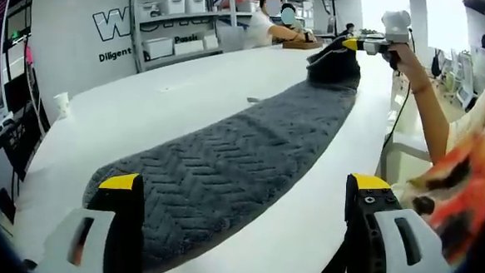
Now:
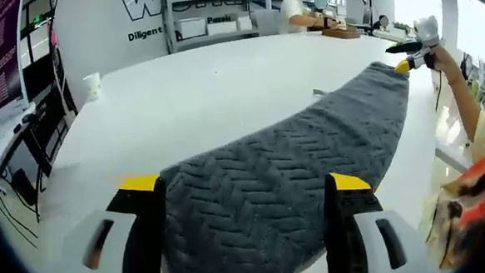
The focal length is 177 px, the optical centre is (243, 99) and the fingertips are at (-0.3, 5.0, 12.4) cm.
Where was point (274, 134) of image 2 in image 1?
[194, 138]
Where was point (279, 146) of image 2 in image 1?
[193, 147]
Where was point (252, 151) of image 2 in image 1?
[169, 152]
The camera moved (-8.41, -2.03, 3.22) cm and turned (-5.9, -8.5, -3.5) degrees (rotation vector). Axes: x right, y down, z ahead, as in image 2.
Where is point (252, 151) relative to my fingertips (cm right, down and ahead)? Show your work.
In image 1: (169, 152)
Lens distortion: too large to triangulate
Depth by eye ≈ 21.8 cm
Right of the camera = (x - centre x) · depth / focal length = (252 - 243) · 21.8 / 177 = 1.1 cm
Down from the camera = (y - centre y) · depth / focal length = (151 - 99) · 21.8 / 177 = 6.4 cm
From the fingertips = (right, down, depth) - fingertips = (1.1, 6.4, 21.8) - (-0.3, 5.0, 12.4) = (1.4, 1.4, 9.4) cm
Between the fingers? no
